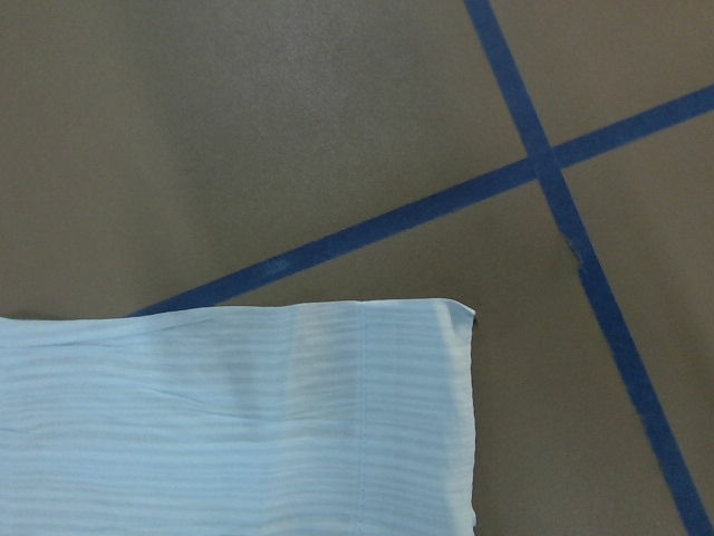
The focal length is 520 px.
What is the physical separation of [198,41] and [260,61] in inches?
1.23

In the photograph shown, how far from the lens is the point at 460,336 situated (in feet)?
0.690

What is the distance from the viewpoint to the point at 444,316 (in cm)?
21.0

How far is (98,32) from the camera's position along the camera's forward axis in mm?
239

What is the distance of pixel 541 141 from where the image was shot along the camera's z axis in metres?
0.217

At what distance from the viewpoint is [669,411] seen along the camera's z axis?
0.670 feet

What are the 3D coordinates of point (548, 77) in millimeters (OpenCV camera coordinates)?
(81, -80, 219)

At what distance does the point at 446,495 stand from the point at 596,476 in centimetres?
6.0

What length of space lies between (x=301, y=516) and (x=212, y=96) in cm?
18.4

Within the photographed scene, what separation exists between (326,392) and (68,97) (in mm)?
179

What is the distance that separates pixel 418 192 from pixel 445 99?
4.2 cm

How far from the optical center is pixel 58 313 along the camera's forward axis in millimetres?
231

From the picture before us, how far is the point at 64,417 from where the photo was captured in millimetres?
226

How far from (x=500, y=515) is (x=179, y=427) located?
138 millimetres

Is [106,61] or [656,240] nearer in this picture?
[656,240]

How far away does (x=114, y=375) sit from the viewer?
0.224m

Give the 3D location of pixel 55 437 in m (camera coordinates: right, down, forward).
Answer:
(-0.133, 0.075, 0.225)

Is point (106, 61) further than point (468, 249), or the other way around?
point (106, 61)

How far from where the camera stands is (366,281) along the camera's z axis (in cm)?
21.9

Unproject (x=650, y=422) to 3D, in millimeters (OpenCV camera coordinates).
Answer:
(116, 62, 205)

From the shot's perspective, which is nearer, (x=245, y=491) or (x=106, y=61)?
(x=245, y=491)
